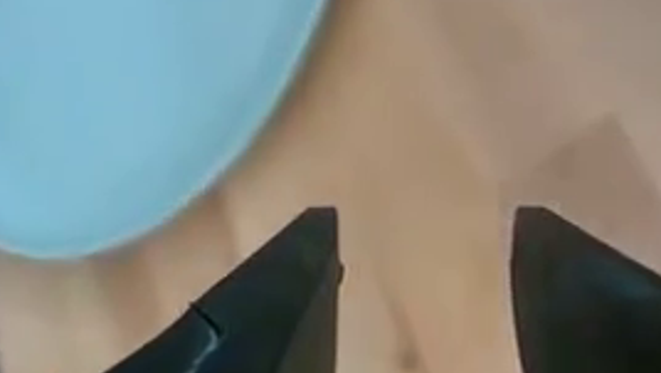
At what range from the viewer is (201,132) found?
0.31 m

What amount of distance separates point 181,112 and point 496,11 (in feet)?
0.45

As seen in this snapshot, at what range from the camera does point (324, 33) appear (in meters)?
0.29

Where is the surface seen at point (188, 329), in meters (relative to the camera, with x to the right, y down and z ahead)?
(-0.012, 0.012, 0.074)

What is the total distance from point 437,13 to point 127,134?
0.15 meters

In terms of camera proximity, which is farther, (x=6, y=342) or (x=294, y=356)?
(x=6, y=342)

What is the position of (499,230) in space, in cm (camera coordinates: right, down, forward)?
(5.1, 1.3, 24.1)

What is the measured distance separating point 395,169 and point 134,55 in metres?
0.14

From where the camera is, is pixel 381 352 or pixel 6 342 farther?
pixel 6 342

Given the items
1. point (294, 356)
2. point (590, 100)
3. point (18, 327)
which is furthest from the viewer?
point (18, 327)

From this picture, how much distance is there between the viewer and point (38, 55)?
1.242 feet

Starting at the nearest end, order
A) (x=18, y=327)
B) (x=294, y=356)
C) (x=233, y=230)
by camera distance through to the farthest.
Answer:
1. (x=294, y=356)
2. (x=233, y=230)
3. (x=18, y=327)

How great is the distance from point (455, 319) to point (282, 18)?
127 millimetres

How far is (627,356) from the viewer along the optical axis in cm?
7.2

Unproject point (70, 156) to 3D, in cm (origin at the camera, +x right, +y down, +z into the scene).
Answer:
(-11.2, -1.4, 35.7)

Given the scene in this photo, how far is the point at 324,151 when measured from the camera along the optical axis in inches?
11.05

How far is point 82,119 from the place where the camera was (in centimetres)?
35.5

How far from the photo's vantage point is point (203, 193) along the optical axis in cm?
30.9

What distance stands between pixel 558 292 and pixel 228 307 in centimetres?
3.5

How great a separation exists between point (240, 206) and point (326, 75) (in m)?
0.06

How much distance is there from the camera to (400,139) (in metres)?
0.26

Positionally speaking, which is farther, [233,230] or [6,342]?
[6,342]

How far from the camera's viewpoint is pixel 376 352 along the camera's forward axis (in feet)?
0.85
